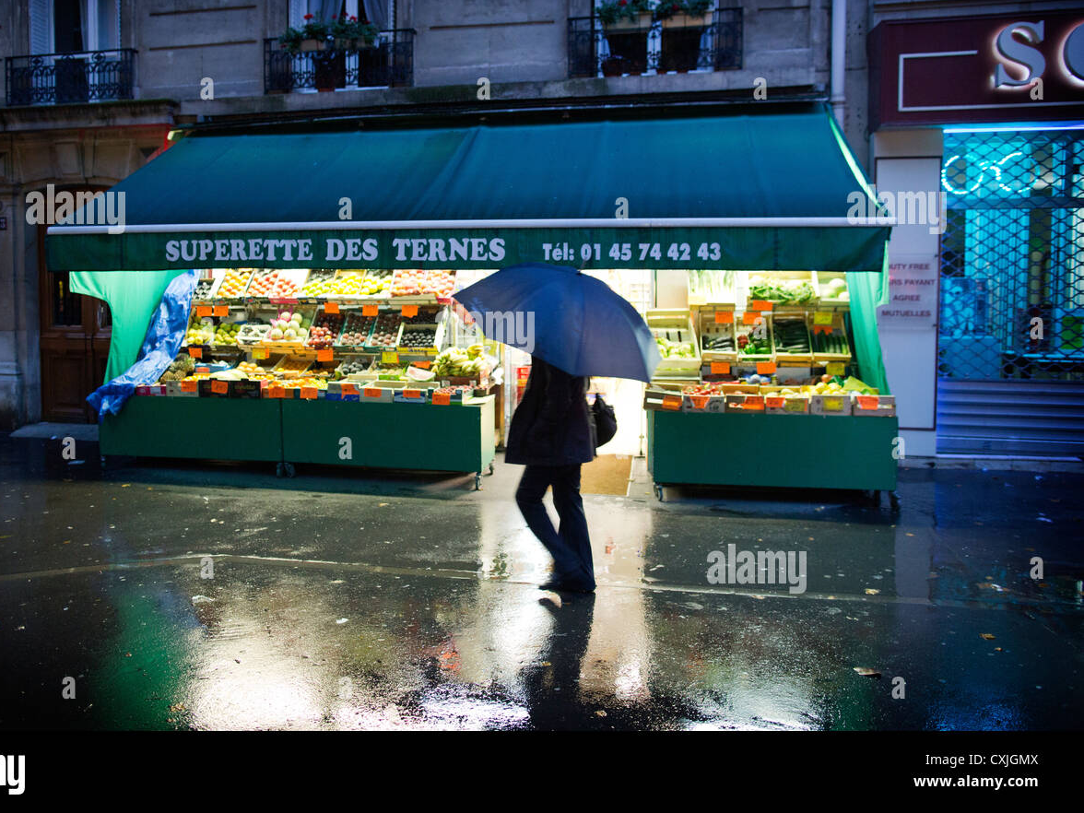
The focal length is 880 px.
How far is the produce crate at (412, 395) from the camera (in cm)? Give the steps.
Edges: (394, 395), (431, 395)
Real size ≈ 36.5 cm
Size in pixels = 431 - 394 = 37 px
Distance from the camera = focal length × real size / size in pixels = 880 × 36.5 / 37 = 868.1 cm
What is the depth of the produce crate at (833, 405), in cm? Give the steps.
Edges: (809, 405), (851, 405)
Real size ≈ 37.1 cm
Size in pixels = 851 - 809 = 42 px
Distance from the camera = focal length × real size / size in pixels = 880 × 37.1 / 42 = 777.3 cm
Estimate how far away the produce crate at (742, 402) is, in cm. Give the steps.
Edges: (725, 402), (765, 402)
Real size ≈ 36.1 cm
Size in pixels = 765 - 725 = 40 px
Distance from the camera = focal length × real size / size in pixels = 880 × 36.1 / 40 = 794.2 cm
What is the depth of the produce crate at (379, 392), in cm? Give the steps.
Edges: (360, 391), (394, 392)
Real size ≈ 33.2 cm
Size in pixels = √((394 - 360)² + (392 - 391)²) = 34 px
Distance from the camera = focal length × real size / size in pixels = 880 × 33.2 / 34 = 859.3 cm
